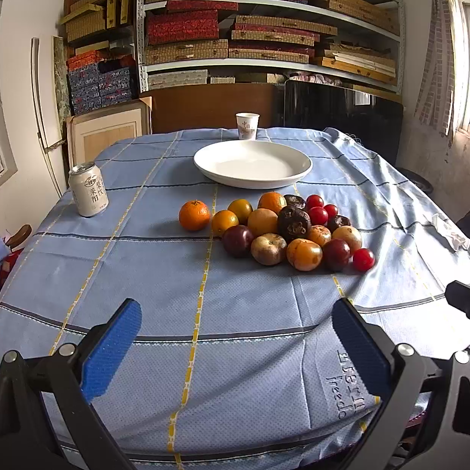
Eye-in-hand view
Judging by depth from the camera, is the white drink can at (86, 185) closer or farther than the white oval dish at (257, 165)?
Closer.

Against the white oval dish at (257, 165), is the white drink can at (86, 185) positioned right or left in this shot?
Left.

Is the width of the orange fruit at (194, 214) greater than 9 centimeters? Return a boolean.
False

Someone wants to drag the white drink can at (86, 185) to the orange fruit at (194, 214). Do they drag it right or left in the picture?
Right.

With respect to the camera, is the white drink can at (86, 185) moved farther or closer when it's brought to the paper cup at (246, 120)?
Farther.

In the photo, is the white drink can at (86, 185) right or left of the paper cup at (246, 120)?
Left.

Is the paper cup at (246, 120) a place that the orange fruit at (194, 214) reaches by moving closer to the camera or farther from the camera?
Farther.

